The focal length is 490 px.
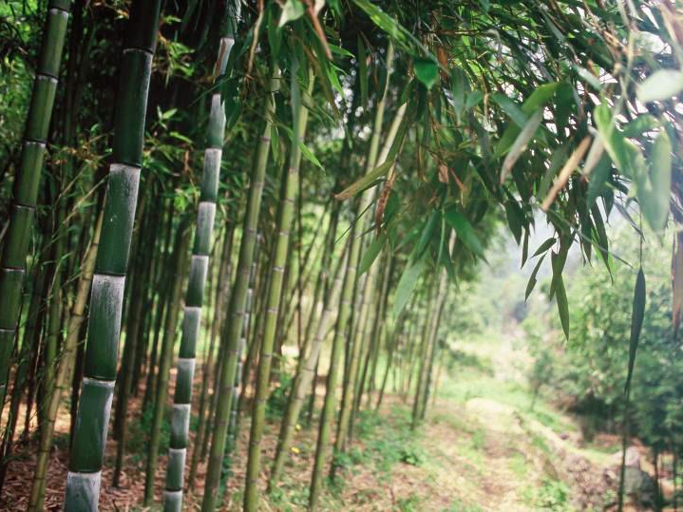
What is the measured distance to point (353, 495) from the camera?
380 cm

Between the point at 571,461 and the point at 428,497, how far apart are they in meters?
3.58

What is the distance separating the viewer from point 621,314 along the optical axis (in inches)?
278

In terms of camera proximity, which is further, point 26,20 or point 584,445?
point 584,445

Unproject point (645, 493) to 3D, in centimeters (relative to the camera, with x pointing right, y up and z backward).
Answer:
(400, -313, -627)

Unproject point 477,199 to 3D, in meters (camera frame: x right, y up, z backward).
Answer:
(0.38, 0.15, -1.33)

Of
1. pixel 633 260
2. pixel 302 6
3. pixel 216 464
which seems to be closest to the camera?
pixel 302 6

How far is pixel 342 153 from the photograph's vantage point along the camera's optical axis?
3941 mm

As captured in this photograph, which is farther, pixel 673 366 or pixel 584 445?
pixel 584 445

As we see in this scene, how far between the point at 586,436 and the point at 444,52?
1148cm

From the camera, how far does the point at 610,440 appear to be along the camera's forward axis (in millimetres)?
10310

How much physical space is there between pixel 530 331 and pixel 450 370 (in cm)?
253

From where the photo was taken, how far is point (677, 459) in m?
6.45

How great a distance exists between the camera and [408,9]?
4.06ft

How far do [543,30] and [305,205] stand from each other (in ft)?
19.6

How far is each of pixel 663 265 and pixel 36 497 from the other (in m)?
7.31

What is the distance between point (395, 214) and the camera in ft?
4.06

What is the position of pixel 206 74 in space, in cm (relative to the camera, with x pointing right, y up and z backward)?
(-69, 93, -252)

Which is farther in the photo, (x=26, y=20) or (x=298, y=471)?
(x=298, y=471)

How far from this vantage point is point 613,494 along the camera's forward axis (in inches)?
238

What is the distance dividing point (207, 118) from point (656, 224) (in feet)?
7.94

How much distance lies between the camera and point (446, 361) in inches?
532

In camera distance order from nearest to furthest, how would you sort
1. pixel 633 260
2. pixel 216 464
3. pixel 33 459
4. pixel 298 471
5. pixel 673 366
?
pixel 216 464
pixel 33 459
pixel 298 471
pixel 673 366
pixel 633 260
